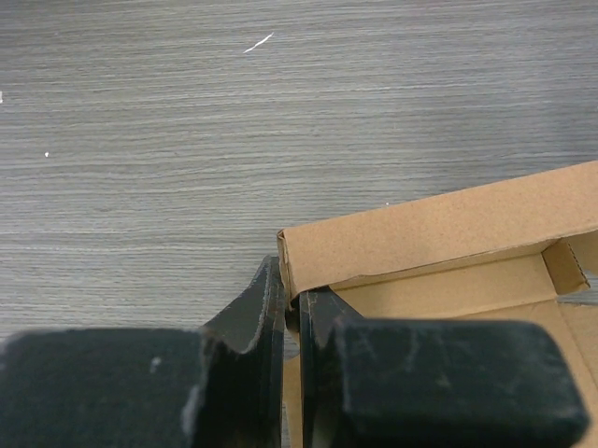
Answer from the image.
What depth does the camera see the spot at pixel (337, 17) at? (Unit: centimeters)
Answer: That's 25.5 cm.
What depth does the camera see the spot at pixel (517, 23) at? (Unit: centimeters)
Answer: That's 24.1 cm.
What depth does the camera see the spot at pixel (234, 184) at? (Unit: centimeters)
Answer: That's 21.6 cm.
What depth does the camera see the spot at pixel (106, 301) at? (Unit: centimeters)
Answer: That's 19.8 cm.
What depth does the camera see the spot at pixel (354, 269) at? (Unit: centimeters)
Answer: That's 10.7 cm.
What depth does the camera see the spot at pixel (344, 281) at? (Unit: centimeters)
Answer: That's 10.8 cm.
